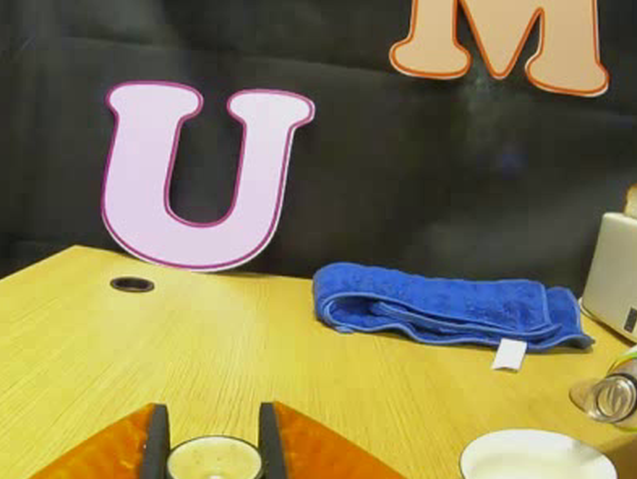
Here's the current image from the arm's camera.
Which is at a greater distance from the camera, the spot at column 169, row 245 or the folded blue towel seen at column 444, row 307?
the spot at column 169, row 245

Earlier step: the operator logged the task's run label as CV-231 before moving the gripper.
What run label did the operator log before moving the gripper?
CV-231

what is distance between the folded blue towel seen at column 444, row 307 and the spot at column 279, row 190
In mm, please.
296 millimetres

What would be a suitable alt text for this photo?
A robot gripper's view of a wooden table with household items in front of a black backdrop with large letters.

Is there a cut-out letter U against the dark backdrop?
Yes, there is.

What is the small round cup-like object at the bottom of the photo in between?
It is between the two orange and black gripper fingers.

